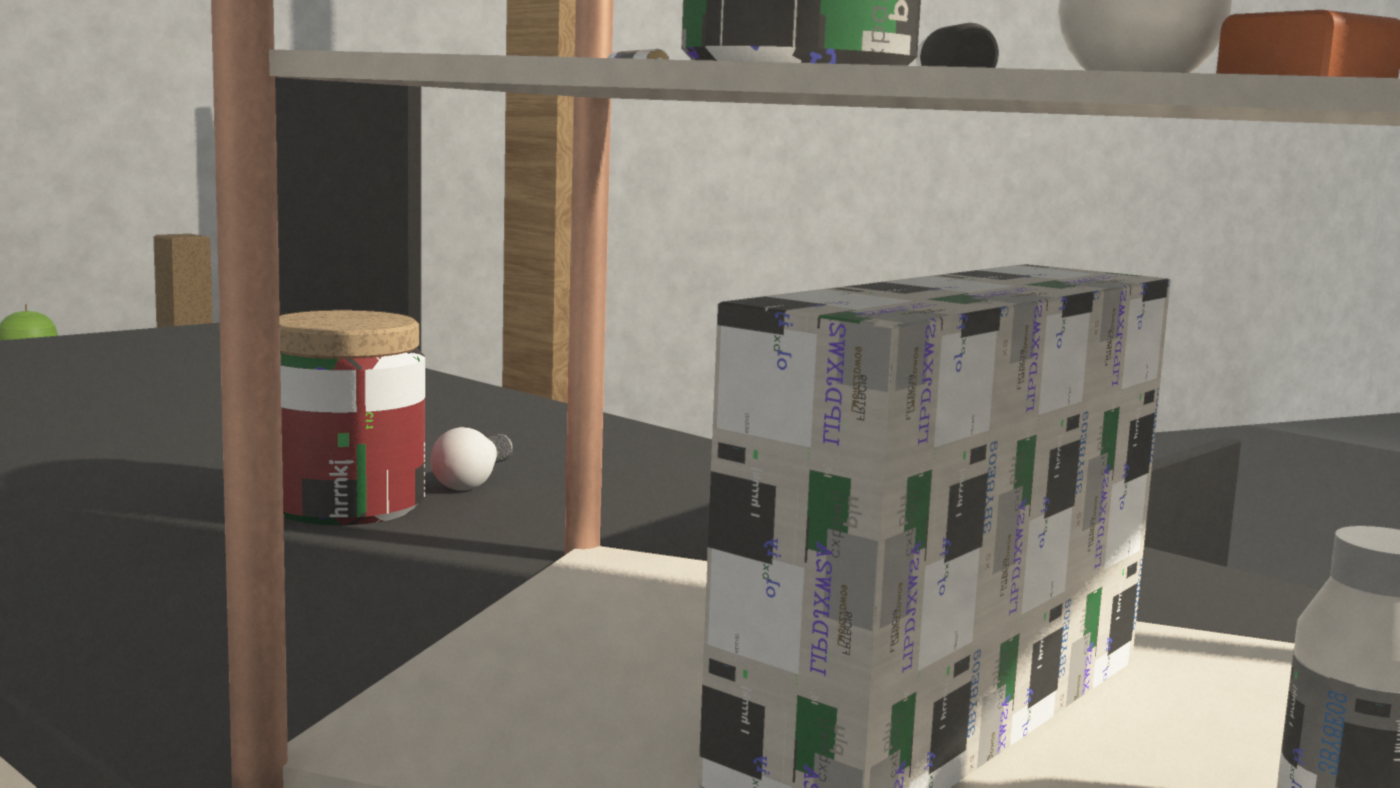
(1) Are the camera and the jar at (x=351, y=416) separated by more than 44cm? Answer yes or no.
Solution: Yes
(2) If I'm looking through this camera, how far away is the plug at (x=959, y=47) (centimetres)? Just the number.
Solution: 50.6
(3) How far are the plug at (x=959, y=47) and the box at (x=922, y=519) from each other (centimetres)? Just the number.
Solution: 18.3
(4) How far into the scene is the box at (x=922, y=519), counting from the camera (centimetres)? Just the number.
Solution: 42.3
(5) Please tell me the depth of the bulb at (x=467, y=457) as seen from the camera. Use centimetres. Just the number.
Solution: 81.8
